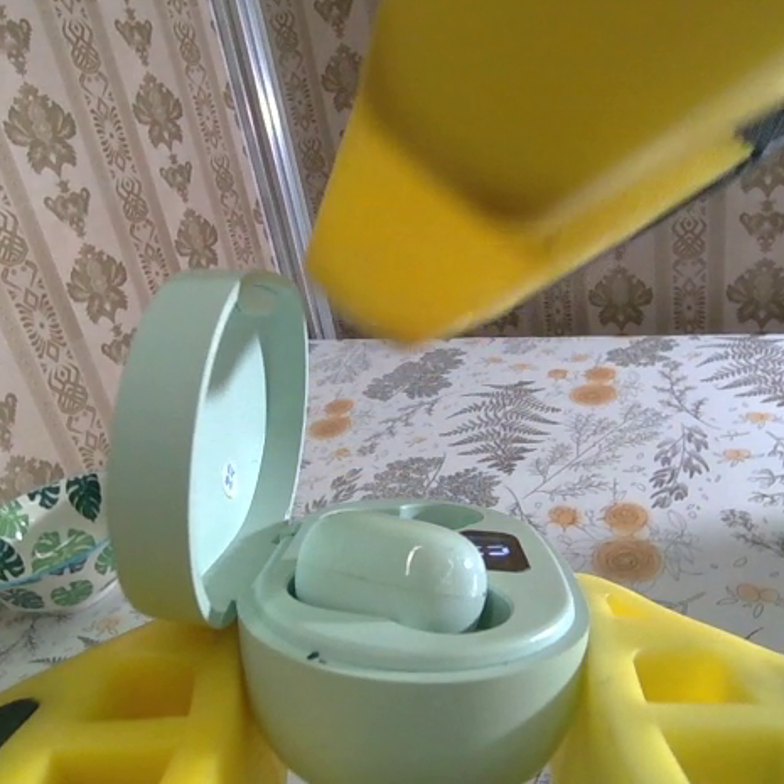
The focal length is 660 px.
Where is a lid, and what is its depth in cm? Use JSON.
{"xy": [214, 493], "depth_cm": 8.4}
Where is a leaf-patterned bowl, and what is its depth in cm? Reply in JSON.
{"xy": [37, 552], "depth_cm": 46.3}
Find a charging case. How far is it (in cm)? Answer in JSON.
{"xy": [359, 698], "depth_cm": 5.7}
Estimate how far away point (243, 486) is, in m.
0.096
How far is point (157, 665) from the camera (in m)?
0.067
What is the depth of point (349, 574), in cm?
6.8
